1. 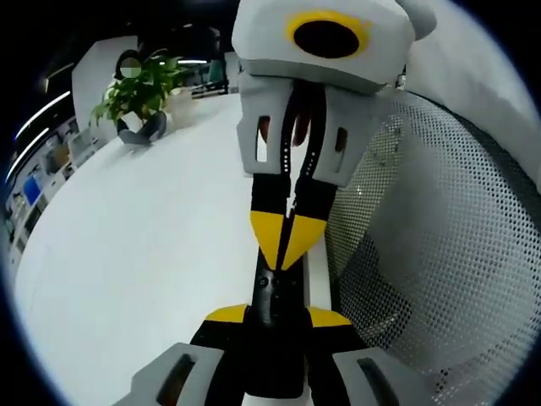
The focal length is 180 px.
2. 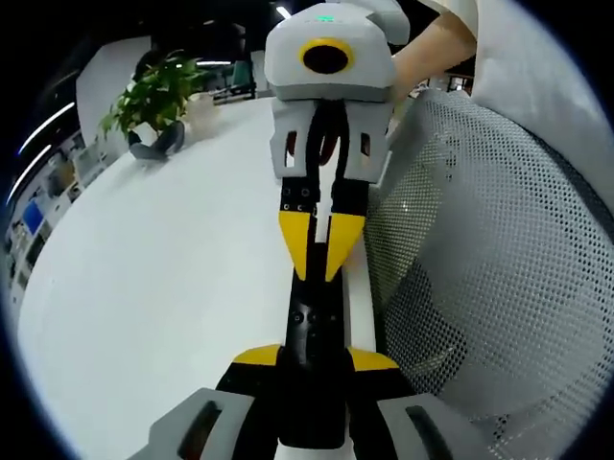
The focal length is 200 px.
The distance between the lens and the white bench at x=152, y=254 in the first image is 6in.
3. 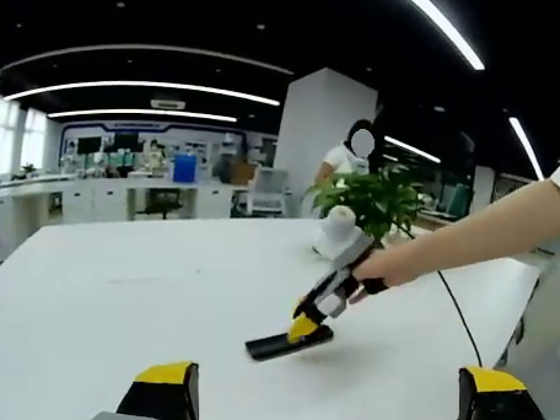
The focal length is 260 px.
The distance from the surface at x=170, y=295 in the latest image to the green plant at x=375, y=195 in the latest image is 24in.
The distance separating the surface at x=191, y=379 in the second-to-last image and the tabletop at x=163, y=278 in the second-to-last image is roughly 4in.
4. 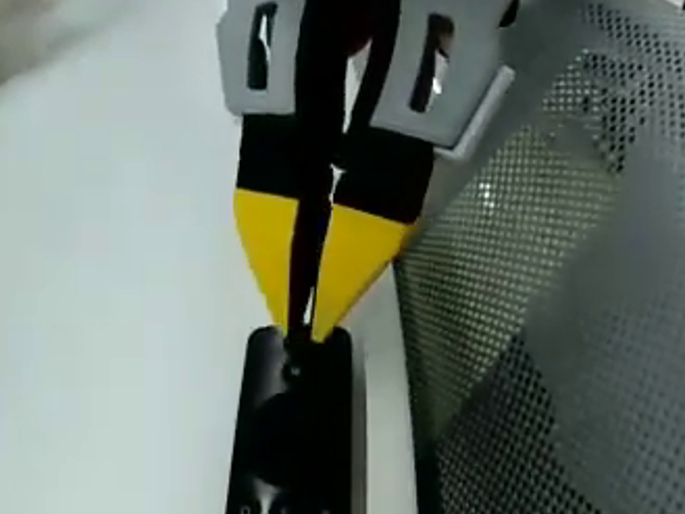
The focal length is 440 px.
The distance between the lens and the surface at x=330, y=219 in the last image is 5in.
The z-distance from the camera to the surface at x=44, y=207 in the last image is 9in.
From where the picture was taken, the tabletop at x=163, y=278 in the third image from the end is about 6in away.
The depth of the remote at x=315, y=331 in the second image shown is 5in.
